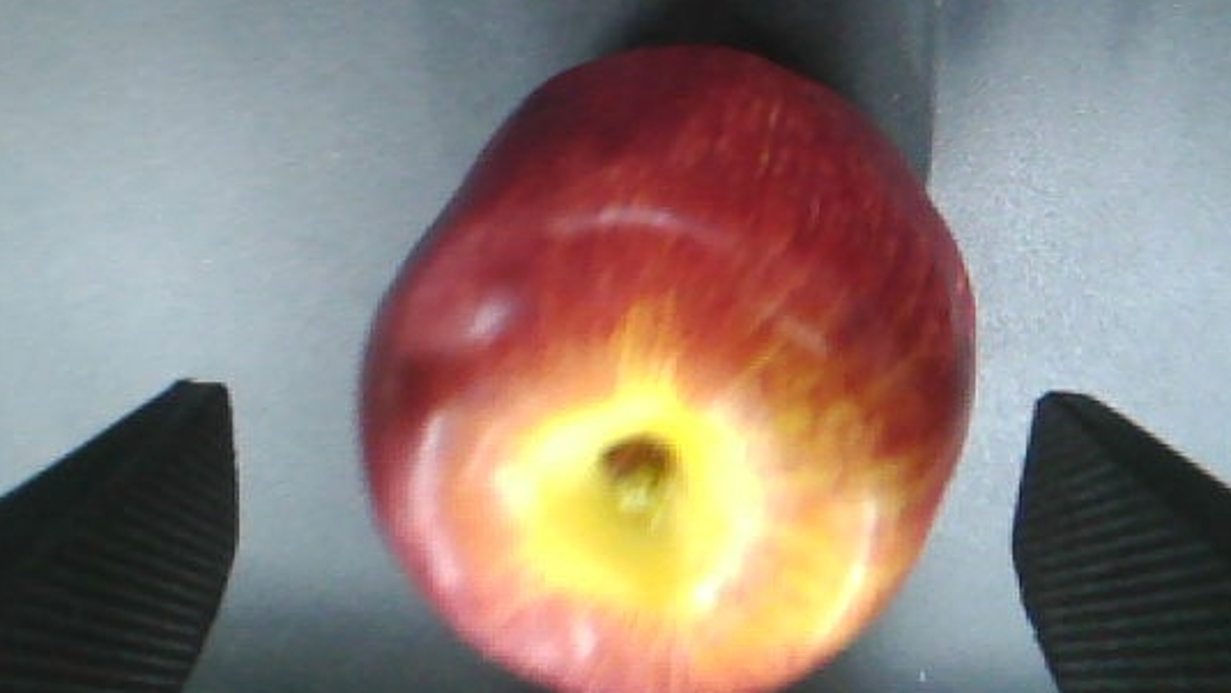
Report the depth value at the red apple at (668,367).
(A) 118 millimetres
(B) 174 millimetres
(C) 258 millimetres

(A) 118 millimetres

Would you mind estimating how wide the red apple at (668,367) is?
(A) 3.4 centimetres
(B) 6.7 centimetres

(B) 6.7 centimetres

